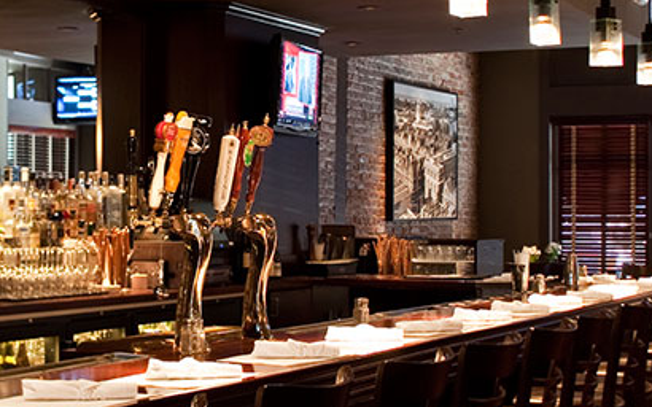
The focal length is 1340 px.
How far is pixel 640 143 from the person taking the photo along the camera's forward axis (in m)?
14.9

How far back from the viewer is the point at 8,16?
27.9ft

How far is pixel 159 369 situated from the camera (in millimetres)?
3561

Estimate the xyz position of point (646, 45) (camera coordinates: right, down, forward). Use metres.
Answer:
(2.03, -1.00, 8.59)

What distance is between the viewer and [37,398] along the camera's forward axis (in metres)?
3.06

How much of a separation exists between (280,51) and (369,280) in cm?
191

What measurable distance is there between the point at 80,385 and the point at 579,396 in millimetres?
3017

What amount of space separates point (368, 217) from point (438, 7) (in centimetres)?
364

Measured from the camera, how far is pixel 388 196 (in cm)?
1256

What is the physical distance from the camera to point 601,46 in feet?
23.5

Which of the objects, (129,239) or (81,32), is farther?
(81,32)

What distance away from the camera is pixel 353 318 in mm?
5546

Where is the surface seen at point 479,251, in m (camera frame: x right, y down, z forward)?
(1.26, 0.40, 11.04)

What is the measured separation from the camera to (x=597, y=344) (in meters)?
4.43

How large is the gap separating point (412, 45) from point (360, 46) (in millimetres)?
427

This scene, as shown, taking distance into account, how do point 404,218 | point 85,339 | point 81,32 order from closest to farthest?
point 85,339, point 81,32, point 404,218

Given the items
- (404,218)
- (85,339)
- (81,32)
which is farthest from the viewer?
(404,218)

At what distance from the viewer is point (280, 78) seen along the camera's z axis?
355 inches

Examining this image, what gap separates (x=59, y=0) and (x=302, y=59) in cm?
203

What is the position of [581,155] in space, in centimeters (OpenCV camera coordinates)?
(286, -54, 1515)

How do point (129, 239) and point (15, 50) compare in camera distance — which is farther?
point (15, 50)

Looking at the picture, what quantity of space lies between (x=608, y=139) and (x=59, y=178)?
28.8 feet
